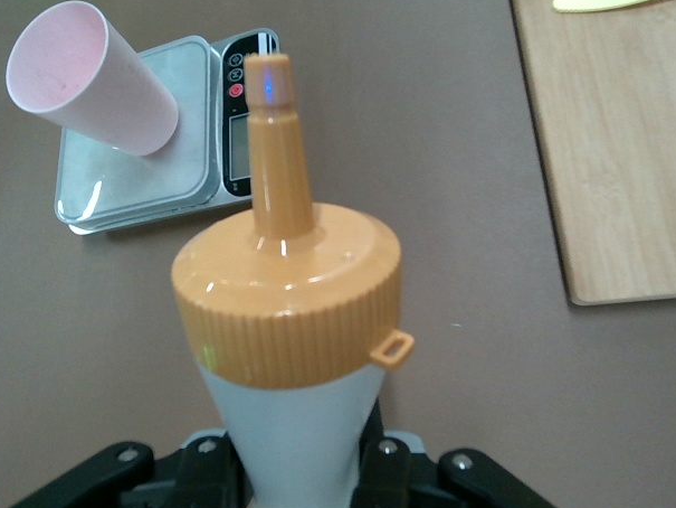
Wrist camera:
the spot at pixel 330,348 distance from viewpoint	7.6 cm.
the spot at pixel 639,191 camera depth	24.3 cm.
the spot at pixel 120,255 z distance from camera	37.2 cm.
depth reading for the spot at pixel 416,340	27.9 cm.
viewer distance to the spot at pixel 416,339	27.9 cm.
estimated 3D distance, the spot at pixel 120,255 to the spot at pixel 19,423	16.2 cm.
